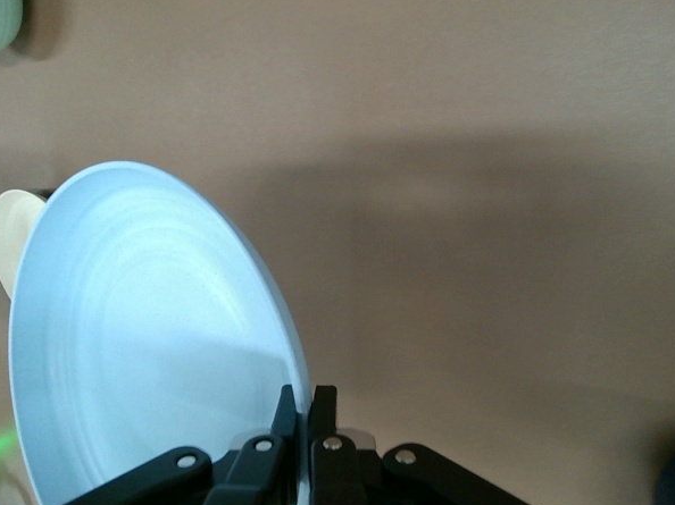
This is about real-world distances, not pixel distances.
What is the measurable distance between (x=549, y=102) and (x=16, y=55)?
0.57m

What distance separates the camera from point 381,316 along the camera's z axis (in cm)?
36.4

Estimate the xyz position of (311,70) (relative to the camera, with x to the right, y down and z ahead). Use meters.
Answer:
(-0.020, -0.141, 0.338)

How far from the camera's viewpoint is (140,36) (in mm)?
409

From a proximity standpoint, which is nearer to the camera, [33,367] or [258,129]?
[33,367]

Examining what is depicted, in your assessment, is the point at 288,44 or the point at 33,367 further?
the point at 288,44

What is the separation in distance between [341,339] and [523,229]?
178 mm

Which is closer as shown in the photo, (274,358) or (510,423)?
(274,358)

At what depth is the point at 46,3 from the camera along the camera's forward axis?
454 mm

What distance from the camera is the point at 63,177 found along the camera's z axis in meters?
0.52

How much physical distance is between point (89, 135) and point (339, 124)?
310 millimetres

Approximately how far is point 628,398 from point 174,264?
0.995ft

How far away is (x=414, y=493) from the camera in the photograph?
10.1 cm

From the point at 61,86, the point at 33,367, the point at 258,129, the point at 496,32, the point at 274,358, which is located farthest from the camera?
the point at 61,86

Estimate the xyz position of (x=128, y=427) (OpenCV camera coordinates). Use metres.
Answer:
(-0.112, 0.094, 0.236)

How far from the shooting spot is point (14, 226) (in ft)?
1.85

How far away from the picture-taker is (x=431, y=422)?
36.9cm

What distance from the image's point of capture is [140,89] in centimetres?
42.5

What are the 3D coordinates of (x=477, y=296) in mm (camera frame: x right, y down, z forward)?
(103, 33, 324)

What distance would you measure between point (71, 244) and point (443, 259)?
240 mm

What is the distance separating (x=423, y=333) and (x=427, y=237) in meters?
0.08

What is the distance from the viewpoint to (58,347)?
24.5cm

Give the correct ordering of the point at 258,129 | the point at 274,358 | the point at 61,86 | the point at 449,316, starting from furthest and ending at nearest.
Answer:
1. the point at 61,86
2. the point at 258,129
3. the point at 449,316
4. the point at 274,358
